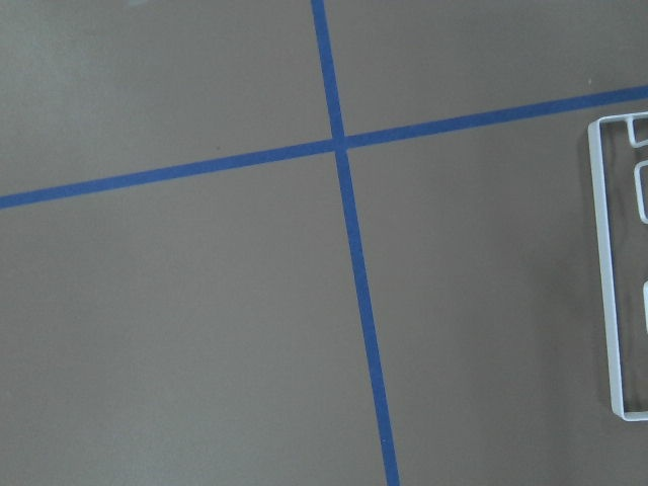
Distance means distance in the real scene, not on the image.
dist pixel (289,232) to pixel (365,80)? 137 mm
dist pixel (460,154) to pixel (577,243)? 116 mm
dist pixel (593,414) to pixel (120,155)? 437 mm
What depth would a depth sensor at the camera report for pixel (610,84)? The camera is 368 mm from pixel (610,84).
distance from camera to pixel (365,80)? Maybe 379 mm.
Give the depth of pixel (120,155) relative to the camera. Pixel (120,155) sits about 392 mm away.
